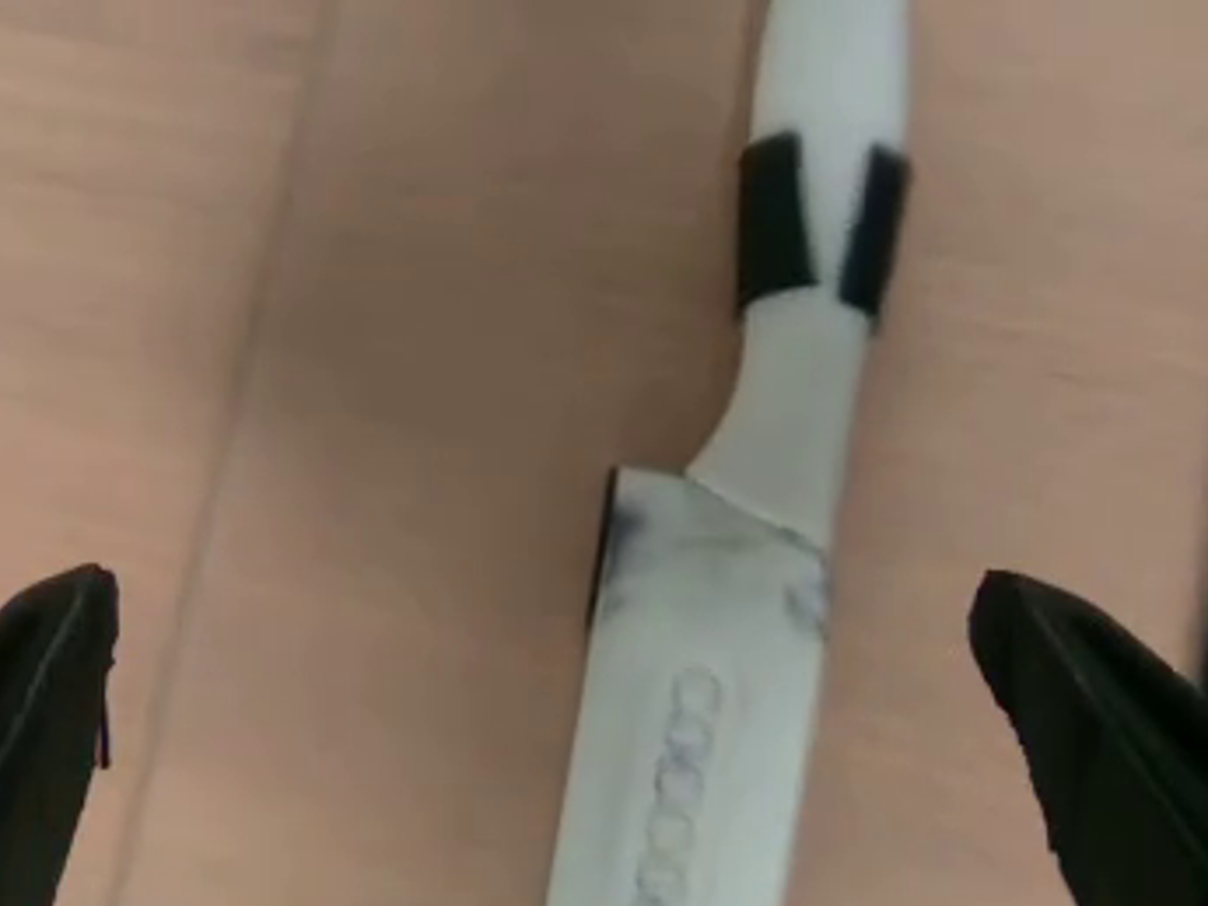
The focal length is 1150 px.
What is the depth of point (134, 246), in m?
0.252
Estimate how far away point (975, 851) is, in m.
0.234
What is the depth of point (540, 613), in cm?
24.1
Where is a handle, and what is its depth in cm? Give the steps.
Position in the image: (828, 169)
Edges: (740, 254), (889, 278)
Size in pixels = sqrt((889 - 740)**2 + (278 - 254)**2) = 151 px
True size ~ 3.1 cm
Distance = focal length * true size / size in pixels = 1150 * 3.1 / 151 = 23.6 cm
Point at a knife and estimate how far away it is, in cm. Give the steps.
Position in the image: (709, 599)
Edges: (591, 595), (823, 635)
Size in pixels = sqrt((823 - 591)**2 + (635 - 595)**2) = 235 px
True size ~ 4.6 cm
Distance = focal length * true size / size in pixels = 1150 * 4.6 / 235 = 22.5 cm
